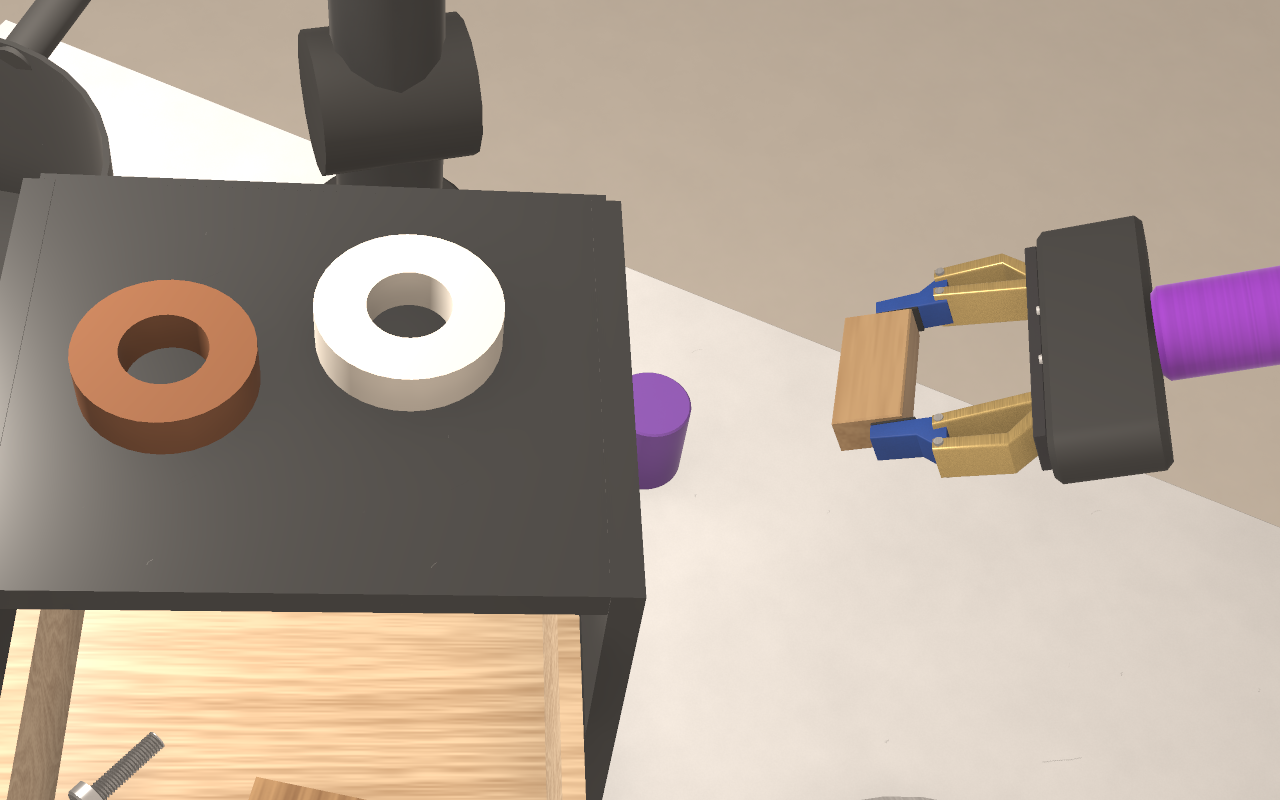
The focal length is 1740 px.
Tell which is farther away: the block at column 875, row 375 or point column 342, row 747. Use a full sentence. Measured from the camera, the farther of the block at column 875, row 375 and point column 342, row 747 is the block at column 875, row 375.
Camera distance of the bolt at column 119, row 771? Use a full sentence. Seen from the camera, the bolt at column 119, row 771 lies at a depth of 25 inches.
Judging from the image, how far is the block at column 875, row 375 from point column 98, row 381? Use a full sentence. The distance from the block at column 875, row 375 to point column 98, row 381 is 15 inches.
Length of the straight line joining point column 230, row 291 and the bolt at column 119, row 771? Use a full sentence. The distance separating point column 230, row 291 and the bolt at column 119, row 771 is roughly 7 inches.
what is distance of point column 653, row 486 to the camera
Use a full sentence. In camera coordinates, point column 653, row 486 has a depth of 35 inches.
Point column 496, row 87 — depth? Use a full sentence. The distance between the lens and point column 496, row 87 is 82 inches.
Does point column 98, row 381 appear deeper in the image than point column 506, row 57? No.
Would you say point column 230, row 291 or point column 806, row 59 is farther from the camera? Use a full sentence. Measured from the camera, the farther of point column 230, row 291 and point column 806, row 59 is point column 806, row 59.
